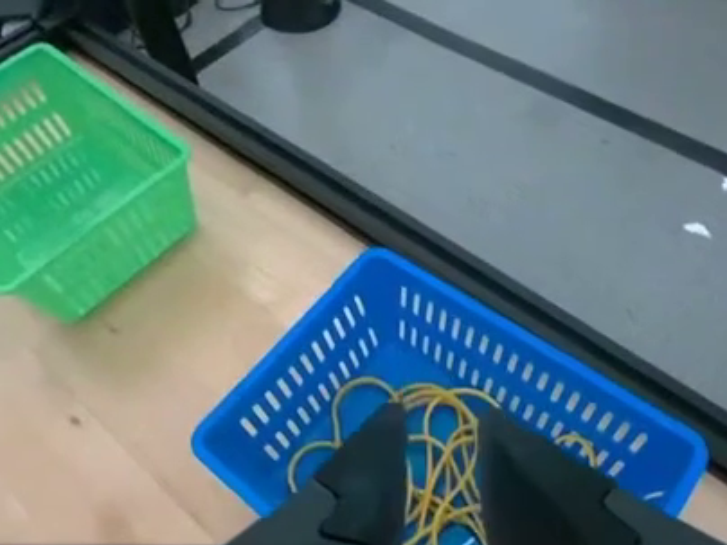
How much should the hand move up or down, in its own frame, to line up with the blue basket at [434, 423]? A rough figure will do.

8 centimeters down

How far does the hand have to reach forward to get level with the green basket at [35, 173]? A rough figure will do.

28 centimeters

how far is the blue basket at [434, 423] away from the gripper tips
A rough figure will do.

16 centimeters

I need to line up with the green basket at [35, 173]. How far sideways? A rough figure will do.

24 centimeters left

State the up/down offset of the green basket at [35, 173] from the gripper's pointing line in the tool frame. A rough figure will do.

2 centimeters up

